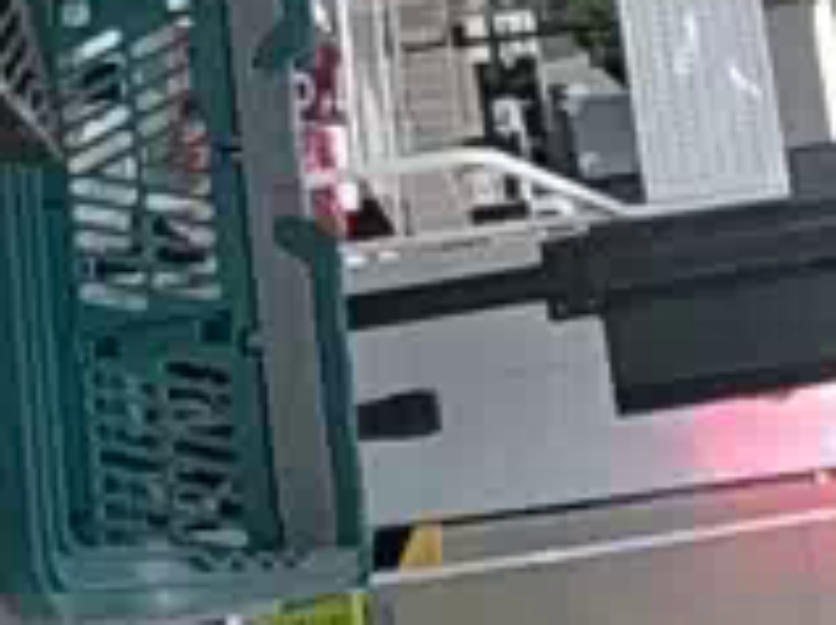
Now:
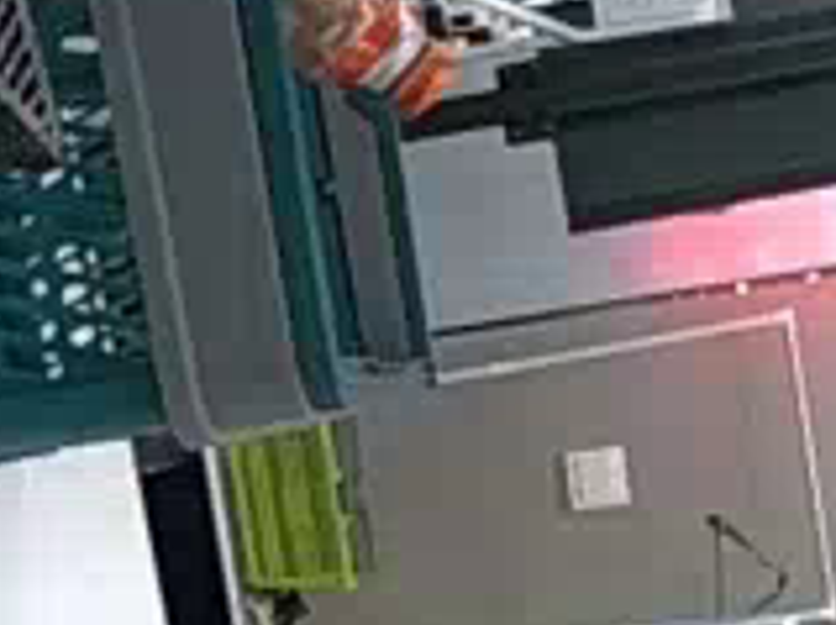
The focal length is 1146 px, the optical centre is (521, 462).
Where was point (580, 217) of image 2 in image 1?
[629, 399]
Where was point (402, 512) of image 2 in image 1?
out of view
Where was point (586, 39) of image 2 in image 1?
[634, 214]
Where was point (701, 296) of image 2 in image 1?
[771, 486]
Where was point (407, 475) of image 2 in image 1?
out of view
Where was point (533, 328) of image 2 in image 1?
[586, 514]
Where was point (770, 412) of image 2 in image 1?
out of view
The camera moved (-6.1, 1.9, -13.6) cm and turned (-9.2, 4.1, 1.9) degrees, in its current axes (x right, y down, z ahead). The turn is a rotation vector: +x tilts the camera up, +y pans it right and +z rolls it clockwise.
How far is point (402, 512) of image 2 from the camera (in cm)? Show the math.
In image 1: out of view, so can't triangulate
Depth by eye: about 242.8 cm
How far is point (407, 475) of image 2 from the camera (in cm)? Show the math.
In image 1: out of view, so can't triangulate
Depth by eye: about 242.3 cm
